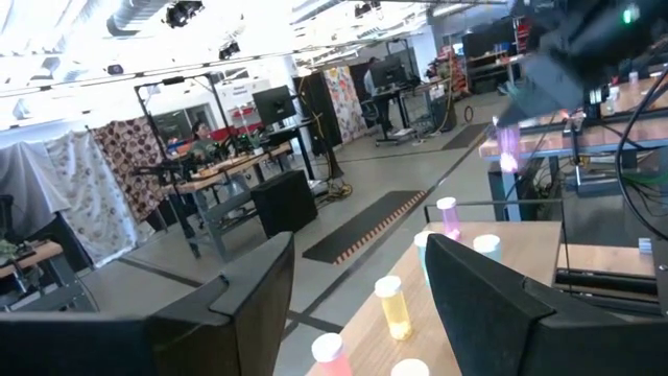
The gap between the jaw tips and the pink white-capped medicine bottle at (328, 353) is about 21 centimeters.
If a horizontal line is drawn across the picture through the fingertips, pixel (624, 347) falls below it.
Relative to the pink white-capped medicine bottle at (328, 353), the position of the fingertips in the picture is higher.
